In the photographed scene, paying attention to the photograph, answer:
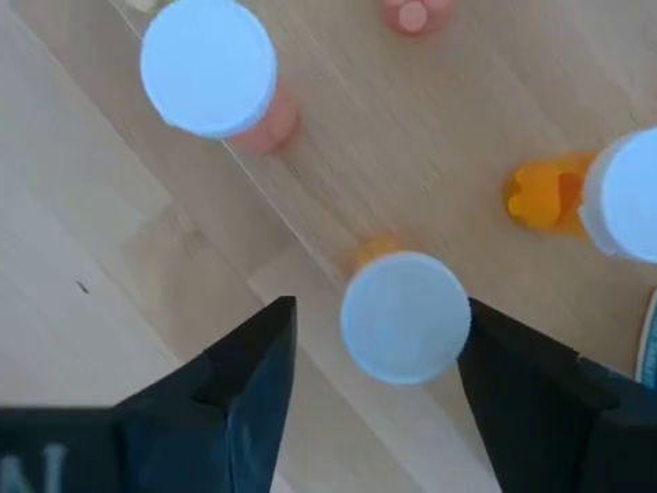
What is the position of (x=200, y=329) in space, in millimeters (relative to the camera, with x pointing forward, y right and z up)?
(198, -57, -37)

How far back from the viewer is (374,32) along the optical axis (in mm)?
139

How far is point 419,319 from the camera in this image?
0.273 ft

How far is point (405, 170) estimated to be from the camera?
142 millimetres

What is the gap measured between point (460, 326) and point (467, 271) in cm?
6.3

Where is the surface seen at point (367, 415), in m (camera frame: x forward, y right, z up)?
(0.198, 0.018, -0.076)

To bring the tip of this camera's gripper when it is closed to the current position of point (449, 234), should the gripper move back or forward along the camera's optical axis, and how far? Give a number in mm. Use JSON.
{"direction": "forward", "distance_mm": 33}

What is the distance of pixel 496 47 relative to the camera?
0.450 ft

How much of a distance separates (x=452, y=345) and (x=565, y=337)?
80mm

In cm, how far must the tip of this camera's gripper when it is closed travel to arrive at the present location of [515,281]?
6.0

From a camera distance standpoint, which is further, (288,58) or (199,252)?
(199,252)

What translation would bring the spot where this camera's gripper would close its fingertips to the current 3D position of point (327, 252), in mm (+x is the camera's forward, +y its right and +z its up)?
(36, -11, 16)

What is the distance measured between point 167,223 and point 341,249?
0.091 m

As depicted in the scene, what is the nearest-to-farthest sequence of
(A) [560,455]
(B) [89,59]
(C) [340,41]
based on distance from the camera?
(A) [560,455]
(C) [340,41]
(B) [89,59]

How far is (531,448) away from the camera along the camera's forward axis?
73 mm

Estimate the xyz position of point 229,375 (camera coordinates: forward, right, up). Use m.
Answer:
(0.067, -0.015, -0.020)

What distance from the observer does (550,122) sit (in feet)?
0.453

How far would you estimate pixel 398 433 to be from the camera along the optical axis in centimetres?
19.8

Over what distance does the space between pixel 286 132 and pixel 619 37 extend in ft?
0.350

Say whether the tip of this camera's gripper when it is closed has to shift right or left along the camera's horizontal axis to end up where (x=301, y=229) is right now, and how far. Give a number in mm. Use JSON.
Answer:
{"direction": "left", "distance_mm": 19}

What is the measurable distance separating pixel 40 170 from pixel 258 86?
15.9 centimetres

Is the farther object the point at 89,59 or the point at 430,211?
the point at 89,59

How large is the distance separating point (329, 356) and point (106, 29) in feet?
0.561

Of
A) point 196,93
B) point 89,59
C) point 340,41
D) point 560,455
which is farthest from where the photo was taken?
point 89,59

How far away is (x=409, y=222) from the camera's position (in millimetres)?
143

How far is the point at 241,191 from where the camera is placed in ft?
0.628

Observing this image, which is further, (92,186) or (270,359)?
(92,186)
